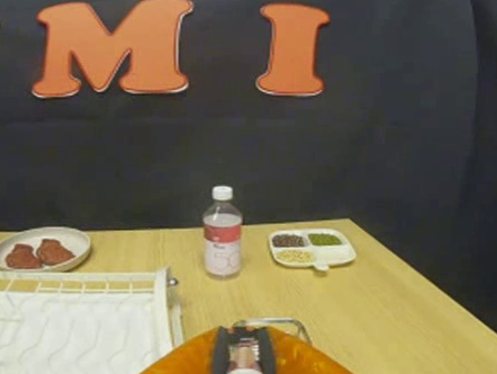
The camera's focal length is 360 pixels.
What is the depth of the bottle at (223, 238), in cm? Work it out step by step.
Actual span ≈ 15.5 cm
Endpoints: (223, 186), (223, 277)
Span in pixels = 277 - 186 = 91 px
Distance from the camera = focal length × actual span / span in pixels = 360 × 15.5 / 91 = 61.3 cm
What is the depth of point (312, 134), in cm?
77.7
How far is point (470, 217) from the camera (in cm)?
81.0
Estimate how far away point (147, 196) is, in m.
0.776
